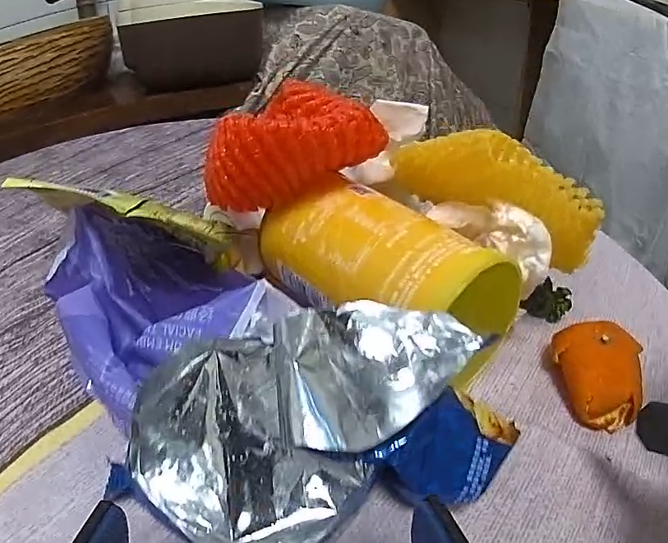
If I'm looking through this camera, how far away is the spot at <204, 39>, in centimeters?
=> 69.0 centimeters
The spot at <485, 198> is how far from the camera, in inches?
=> 8.9 inches
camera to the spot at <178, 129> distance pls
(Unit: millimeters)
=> 534 millimeters
